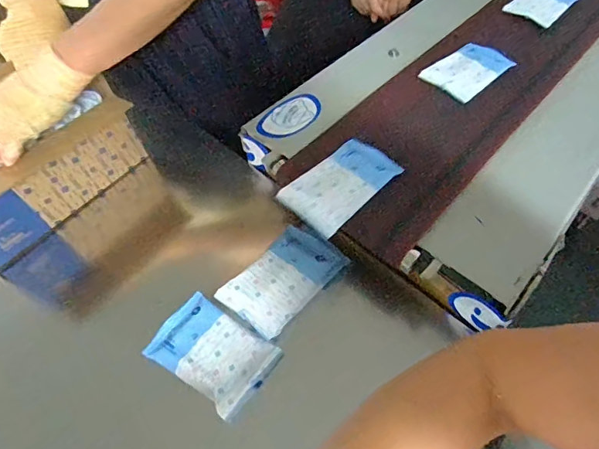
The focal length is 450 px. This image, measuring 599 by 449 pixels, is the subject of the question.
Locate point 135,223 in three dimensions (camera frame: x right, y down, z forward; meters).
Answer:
(-0.257, -0.004, 0.769)

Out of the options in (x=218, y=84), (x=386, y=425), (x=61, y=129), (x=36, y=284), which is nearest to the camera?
(x=386, y=425)

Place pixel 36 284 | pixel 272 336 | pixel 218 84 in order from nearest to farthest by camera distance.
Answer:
1. pixel 272 336
2. pixel 36 284
3. pixel 218 84

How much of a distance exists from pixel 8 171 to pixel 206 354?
12.52 inches

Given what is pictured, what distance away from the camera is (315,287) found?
1.791 feet

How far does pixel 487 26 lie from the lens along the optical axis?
0.750 meters

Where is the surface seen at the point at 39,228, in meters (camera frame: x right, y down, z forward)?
(-0.336, 0.002, 0.649)

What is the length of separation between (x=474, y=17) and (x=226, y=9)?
443 millimetres

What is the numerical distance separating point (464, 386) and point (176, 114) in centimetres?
64.5

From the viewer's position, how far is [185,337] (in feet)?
1.768

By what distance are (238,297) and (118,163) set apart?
29.9 centimetres

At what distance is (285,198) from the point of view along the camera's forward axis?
0.532m

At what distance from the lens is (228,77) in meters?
0.787

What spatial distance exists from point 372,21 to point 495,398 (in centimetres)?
87.3

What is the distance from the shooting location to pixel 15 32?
1.979ft

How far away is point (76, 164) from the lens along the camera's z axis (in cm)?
64.6

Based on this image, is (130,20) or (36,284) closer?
(130,20)

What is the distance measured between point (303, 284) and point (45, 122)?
13.53 inches

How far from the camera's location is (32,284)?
685 millimetres

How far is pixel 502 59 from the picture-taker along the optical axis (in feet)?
2.088

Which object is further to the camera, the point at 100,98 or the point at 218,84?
the point at 218,84

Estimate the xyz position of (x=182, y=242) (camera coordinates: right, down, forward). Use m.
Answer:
(-0.211, 0.030, 0.875)

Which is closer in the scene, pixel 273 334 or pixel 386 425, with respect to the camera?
pixel 386 425
